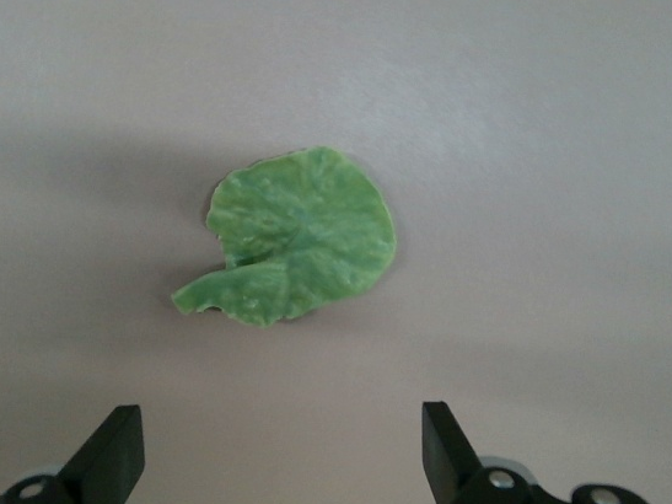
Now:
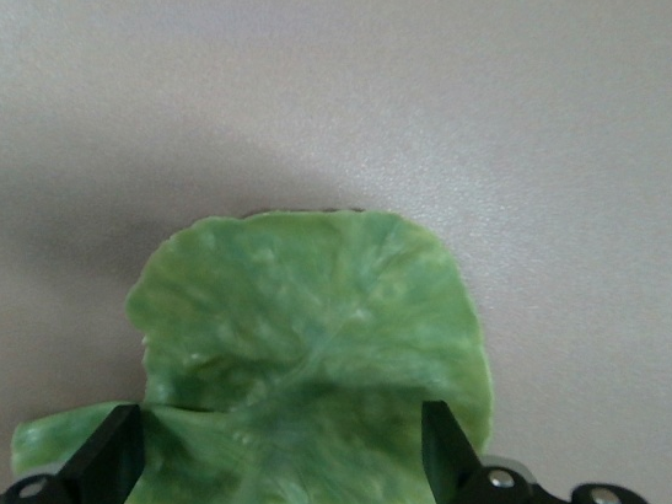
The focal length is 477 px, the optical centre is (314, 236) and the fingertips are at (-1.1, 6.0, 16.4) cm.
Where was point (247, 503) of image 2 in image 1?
[287, 302]
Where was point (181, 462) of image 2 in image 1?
[251, 289]
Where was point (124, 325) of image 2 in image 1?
[207, 231]
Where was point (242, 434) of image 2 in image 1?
[276, 269]
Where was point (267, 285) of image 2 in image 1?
[270, 196]
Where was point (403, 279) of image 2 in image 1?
[332, 178]
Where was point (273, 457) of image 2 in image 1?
[294, 279]
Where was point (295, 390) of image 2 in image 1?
[297, 243]
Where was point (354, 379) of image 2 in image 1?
[324, 231]
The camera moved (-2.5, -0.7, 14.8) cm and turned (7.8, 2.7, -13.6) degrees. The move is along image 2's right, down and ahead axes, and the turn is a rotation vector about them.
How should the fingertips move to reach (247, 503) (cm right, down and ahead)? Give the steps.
Same point in image 1: (287, 302)
Lens distortion: small
With the camera's turn undone = (287, 302) rotated by (-7.8, -2.7, 13.6) degrees = (240, 358)
Shift in y = 358 - 503 = -145 px
Pixels from centre = 358 - 236 = 122 px
Depth = (focal length * move down - pixels from centre * move ahead) / shift = (477 * (-0.7) - 122 * 14.8) / (-145) = (-333.9 - 1805.6) / (-145) = -2139.5 / (-145) = 14.8 cm
Right of the camera = (x - centre x) * depth / focal length = (247 - 314) * 14.8 / 477 = -2.1 cm
Down from the camera = (y - centre y) * depth / focal length = (503 - 236) * 14.8 / 477 = 8.3 cm
From the fingertips = (right, down, depth) - fingertips = (-2.1, 8.3, 14.8) - (-1.1, 6.0, 16.4) = (-1.0, 2.3, -1.6) cm
If I closed now, would that point be between the fingertips? no
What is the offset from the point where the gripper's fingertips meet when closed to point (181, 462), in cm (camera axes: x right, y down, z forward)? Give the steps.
Same point in image 1: (251, 289)
Lens distortion: small
With the camera's turn undone = (251, 289) rotated by (-7.8, -2.7, 13.6) degrees = (208, 337)
Shift in y = 337 - 462 = -125 px
Pixels from centre = 337 - 236 = 101 px
Depth = (focal length * move down - pixels from centre * move ahead) / shift = (477 * (-0.7) - 101 * 14.8) / (-125) = (-333.9 - 1494.8) / (-125) = -1828.7 / (-125) = 14.6 cm
Right of the camera = (x - centre x) * depth / focal length = (181 - 314) * 14.6 / 477 = -4.1 cm
Down from the camera = (y - centre y) * depth / focal length = (462 - 236) * 14.6 / 477 = 6.9 cm
From the fingertips = (right, down, depth) - fingertips = (-4.1, 6.9, 14.6) - (-1.1, 6.0, 16.4) = (-3.0, 0.9, -1.8) cm
If I closed now, would that point be between the fingertips? maybe
